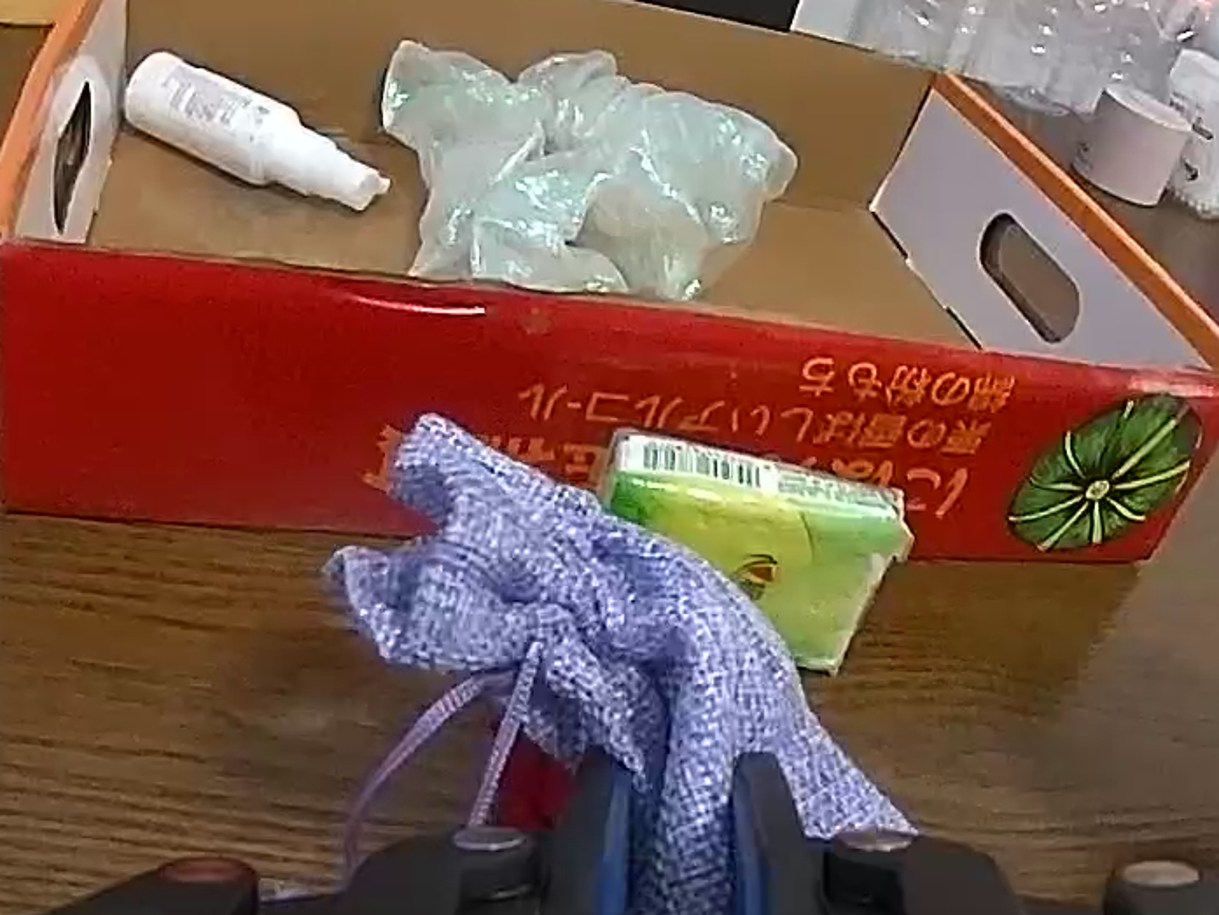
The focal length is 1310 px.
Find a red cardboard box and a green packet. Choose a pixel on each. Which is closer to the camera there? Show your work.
Red cardboard box: pixel (193, 300), depth ≈ 24.9 cm
Green packet: pixel (805, 543), depth ≈ 27.9 cm
Comparison: 24.9 < 27.9
Closer: red cardboard box
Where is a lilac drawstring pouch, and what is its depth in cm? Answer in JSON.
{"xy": [611, 639], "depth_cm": 15.1}
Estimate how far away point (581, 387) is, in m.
0.287
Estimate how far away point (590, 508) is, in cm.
16.1
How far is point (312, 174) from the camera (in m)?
0.411
